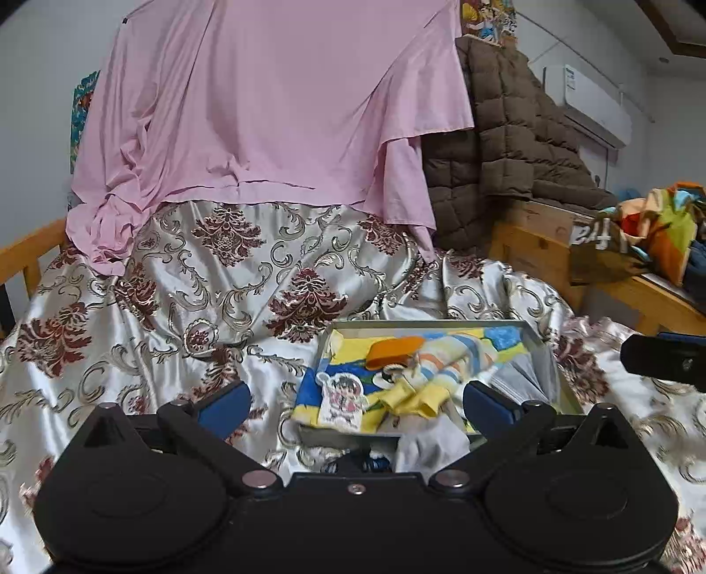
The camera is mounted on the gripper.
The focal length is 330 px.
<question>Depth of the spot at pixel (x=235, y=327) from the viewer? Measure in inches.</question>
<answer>20.4 in.</answer>
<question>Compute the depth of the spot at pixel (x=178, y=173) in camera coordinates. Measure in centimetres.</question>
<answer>82.2 cm.</answer>
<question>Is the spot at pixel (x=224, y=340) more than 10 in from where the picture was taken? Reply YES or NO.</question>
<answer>YES.</answer>
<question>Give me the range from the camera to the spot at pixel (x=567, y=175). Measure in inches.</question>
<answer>29.4 in.</answer>
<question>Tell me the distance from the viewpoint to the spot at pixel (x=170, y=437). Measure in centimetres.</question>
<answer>7.8 cm.</answer>
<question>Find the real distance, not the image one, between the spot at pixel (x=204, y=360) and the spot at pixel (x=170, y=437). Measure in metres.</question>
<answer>0.418 m.</answer>
